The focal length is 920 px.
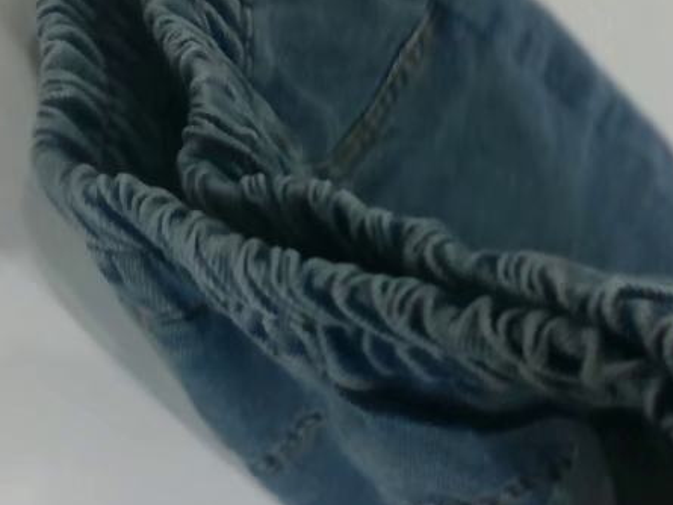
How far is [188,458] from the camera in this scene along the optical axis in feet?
1.02

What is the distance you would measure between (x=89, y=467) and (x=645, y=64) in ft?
1.03

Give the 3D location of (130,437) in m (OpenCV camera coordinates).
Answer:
(-0.066, 0.059, 0.296)

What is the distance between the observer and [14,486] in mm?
274

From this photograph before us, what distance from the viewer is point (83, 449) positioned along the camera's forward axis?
0.29m

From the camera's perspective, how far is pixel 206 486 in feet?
1.05

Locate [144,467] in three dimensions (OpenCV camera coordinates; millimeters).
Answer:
(-62, 70, 301)

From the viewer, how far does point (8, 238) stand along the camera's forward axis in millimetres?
258

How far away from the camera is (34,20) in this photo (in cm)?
24.5

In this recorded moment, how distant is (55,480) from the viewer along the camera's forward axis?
0.28m

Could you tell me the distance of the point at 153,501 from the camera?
0.31 metres

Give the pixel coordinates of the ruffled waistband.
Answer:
[341, 274]
